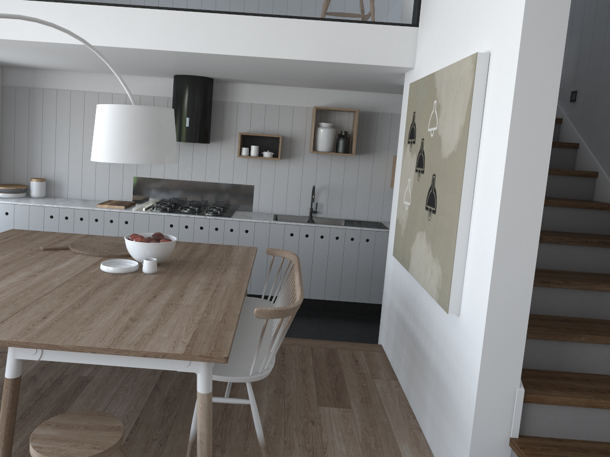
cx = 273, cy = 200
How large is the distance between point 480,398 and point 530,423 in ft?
0.85

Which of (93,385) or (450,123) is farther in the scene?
(93,385)

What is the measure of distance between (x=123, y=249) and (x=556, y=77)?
8.75 feet

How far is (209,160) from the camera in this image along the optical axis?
5.81 meters

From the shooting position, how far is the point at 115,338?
6.72 feet

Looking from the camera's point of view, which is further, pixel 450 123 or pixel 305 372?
pixel 305 372

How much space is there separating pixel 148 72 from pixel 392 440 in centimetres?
412

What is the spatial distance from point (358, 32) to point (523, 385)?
2.55 m

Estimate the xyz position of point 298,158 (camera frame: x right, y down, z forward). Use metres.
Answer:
(0.26, -0.46, 5.79)

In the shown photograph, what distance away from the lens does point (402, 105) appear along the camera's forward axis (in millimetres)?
4097

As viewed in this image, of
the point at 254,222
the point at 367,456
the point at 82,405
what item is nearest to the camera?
the point at 367,456

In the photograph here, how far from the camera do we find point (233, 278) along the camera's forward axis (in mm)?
3048

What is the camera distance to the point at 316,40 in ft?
12.5

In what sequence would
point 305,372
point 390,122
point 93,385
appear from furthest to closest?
point 390,122
point 305,372
point 93,385

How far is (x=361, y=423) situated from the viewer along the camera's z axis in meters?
2.98

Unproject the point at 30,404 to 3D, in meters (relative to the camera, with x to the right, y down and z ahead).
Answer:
(-1.36, 1.14, 2.93)

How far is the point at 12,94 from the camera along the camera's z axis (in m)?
5.78

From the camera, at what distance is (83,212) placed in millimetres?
5327

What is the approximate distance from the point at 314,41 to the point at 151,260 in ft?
6.42

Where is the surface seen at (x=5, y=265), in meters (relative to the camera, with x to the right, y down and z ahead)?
(-1.52, 0.37, 2.98)

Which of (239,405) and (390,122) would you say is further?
(390,122)

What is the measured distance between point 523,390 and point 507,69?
1.34 metres

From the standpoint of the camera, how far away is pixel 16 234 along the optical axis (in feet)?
12.5
